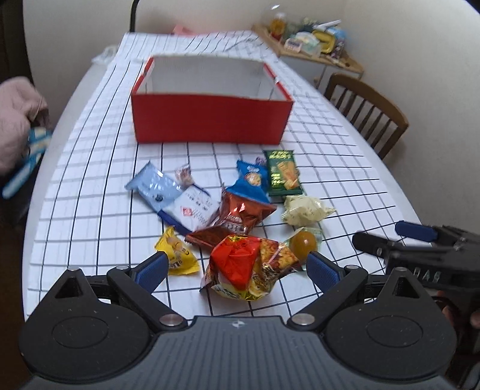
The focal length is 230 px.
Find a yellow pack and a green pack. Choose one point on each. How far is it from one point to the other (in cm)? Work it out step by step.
Yellow pack: at (176, 255), depth ≈ 24.2 cm
Green pack: at (281, 174), depth ≈ 34.3 cm
Offset in the image plane ≈ 17.1 cm
Depth offset = 34.3 − 24.2 = 10.1 cm
Straight-line distance = √(offset in the image plane² + depth offset²) = √(17.1² + 10.1²) = 19.9 cm
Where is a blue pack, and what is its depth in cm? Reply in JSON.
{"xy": [250, 183], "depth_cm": 32.2}
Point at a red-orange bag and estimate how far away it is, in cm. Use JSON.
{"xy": [249, 266], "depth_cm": 19.6}
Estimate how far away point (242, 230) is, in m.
0.259
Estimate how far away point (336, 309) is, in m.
0.063
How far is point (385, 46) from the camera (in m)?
0.810
